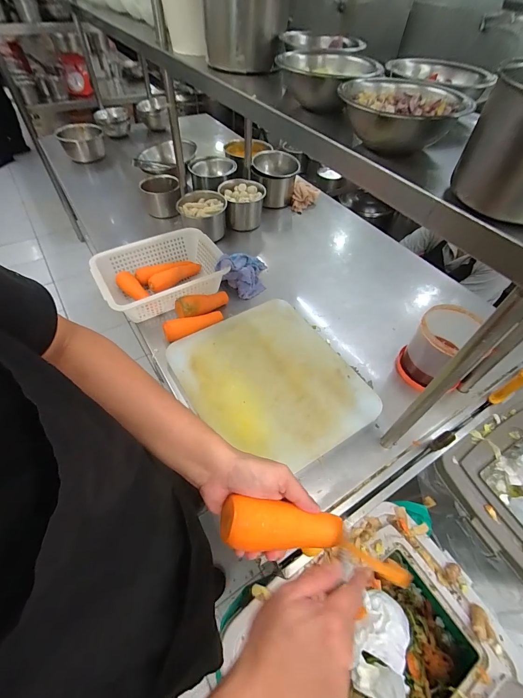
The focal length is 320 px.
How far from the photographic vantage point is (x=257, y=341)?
76.4 cm

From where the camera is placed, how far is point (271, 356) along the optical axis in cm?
74.1

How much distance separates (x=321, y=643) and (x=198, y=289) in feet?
2.38

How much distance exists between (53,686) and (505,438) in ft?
3.25

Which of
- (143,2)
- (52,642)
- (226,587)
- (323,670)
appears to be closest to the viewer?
(52,642)

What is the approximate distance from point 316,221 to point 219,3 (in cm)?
71.1

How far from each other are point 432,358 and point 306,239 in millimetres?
640

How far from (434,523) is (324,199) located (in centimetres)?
111.8

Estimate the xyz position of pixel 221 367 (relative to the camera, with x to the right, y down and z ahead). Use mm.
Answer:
(-89, 41, 706)

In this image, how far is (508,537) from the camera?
683 mm

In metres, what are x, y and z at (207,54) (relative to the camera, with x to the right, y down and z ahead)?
(-0.107, -0.585, 0.630)

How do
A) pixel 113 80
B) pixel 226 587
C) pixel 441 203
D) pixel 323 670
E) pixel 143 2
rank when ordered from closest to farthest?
pixel 323 670
pixel 441 203
pixel 143 2
pixel 226 587
pixel 113 80

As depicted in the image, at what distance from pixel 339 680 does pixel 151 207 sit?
1.20 m

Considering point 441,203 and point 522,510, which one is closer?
point 441,203

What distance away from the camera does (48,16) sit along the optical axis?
4.751ft

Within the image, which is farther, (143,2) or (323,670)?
(143,2)

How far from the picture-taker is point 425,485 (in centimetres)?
84.0

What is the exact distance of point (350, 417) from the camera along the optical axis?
2.134 feet

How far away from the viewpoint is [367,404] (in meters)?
0.66

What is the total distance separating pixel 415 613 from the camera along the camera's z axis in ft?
2.32

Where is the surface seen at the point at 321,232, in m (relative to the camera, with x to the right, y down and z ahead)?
(0.218, -0.420, 1.141)

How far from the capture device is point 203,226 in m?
0.96
